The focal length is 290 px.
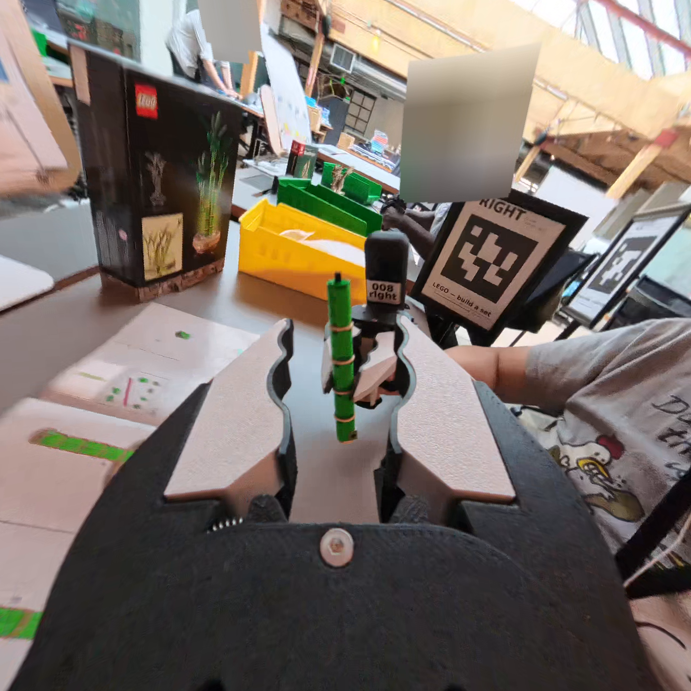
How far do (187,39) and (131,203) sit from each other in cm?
427.7

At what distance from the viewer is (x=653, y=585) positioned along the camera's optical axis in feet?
0.80

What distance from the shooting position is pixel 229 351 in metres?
0.40

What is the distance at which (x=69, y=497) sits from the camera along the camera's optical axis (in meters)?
0.22

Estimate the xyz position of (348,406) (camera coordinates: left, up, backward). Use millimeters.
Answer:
(-2, -46, -218)

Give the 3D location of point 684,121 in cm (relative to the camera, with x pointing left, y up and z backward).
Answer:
(-499.2, 329.5, -427.1)

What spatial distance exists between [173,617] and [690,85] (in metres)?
7.57

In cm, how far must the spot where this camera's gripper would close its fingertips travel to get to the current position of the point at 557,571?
12.2

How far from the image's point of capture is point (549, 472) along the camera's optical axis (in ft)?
0.22

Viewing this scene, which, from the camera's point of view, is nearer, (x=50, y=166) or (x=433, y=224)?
(x=50, y=166)

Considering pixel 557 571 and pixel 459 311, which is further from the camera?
pixel 459 311

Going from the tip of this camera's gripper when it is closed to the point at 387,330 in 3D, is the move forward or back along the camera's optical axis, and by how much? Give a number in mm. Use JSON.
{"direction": "forward", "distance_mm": 145}

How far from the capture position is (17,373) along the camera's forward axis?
0.904 ft

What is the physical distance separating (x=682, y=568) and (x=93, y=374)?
0.56 meters

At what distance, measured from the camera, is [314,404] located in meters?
0.38

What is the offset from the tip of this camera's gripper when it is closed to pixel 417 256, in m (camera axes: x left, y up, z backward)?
(-0.285, 0.340, -0.997)

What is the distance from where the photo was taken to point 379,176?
6.159 ft

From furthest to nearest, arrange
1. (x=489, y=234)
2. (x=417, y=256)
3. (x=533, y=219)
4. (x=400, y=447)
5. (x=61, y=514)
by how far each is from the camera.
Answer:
(x=417, y=256)
(x=489, y=234)
(x=533, y=219)
(x=61, y=514)
(x=400, y=447)

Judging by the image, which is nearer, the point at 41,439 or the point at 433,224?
the point at 41,439

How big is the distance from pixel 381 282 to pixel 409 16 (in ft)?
23.28

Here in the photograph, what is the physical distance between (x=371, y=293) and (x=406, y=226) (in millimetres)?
794

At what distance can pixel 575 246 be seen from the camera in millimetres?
2908

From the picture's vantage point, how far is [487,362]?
461mm

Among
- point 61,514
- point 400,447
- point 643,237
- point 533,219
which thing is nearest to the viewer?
point 400,447

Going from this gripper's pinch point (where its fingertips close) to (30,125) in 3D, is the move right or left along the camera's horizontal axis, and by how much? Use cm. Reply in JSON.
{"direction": "left", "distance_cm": 31.6}

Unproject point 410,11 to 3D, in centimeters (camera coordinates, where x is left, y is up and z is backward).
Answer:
(-106.3, 543.4, -472.0)

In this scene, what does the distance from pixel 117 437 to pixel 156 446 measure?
0.24 m
